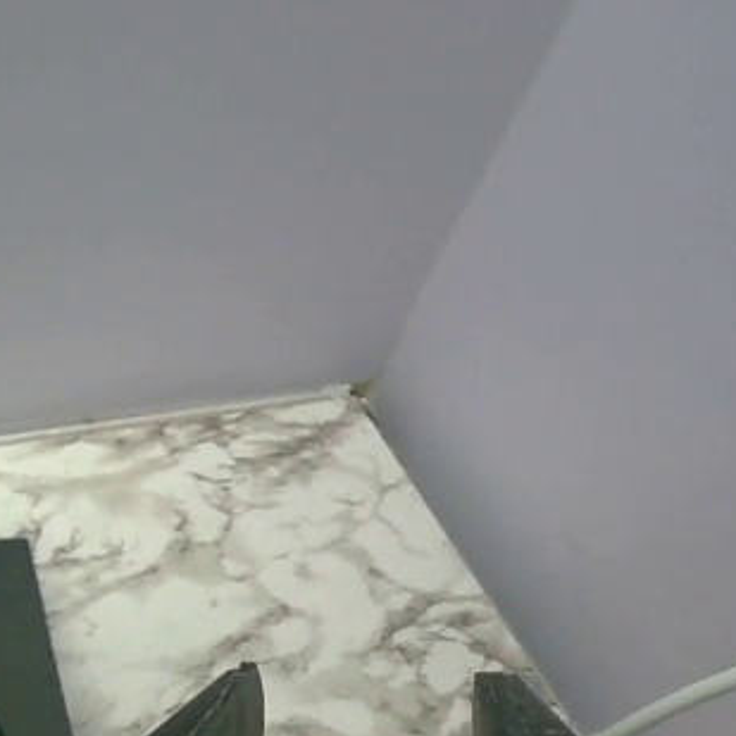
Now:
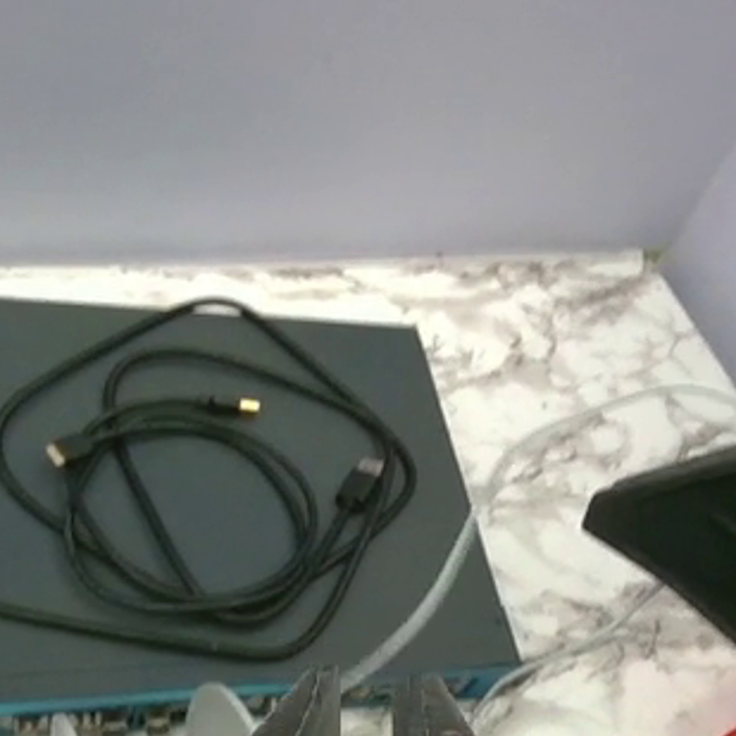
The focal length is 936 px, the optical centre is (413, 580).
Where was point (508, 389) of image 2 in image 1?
[168, 587]
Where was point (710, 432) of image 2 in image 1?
[421, 604]
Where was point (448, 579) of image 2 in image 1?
out of view
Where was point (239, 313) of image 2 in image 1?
out of view
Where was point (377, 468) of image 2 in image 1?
out of view
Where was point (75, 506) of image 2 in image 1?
out of view
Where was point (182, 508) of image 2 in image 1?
out of view
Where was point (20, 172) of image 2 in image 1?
out of view
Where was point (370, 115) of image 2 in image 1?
out of view
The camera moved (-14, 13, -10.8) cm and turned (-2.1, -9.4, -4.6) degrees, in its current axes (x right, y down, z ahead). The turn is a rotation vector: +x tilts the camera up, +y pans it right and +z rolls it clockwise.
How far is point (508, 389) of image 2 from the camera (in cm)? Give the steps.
In image 1: (168, 587)
Lens distortion: small
With the camera's turn undone = (168, 587) rotated by (2.1, 9.4, 4.6) degrees = (328, 540)
Parallax in x = 328 − 508 = -180 px
Pixels from centre = 328 − 413 = -85 px
Depth = (focal length × move right − pixels from centre × move ahead) / parallax = (936 × (-14) − (-85) × (-10.8)) / (-180) = (-13104 − 918) / (-180) = -14022 / (-180) = 77.9 cm
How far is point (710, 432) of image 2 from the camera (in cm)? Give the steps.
In image 1: (421, 604)
Lens distortion: small
With the camera's turn undone = (421, 604) rotated by (2.1, 9.4, 4.6) degrees = (575, 577)
Parallax in y = 577 − 432 = 145 px
Pixels from centre = 577 − 580 = -3 px
Depth = (focal length × move down − pixels from centre × move ahead) / parallax = (936 × 13 − (-3) × (-10.8)) / 145 = (12168 − 32.4) / 145 = 12135.6 / 145 = 83.7 cm
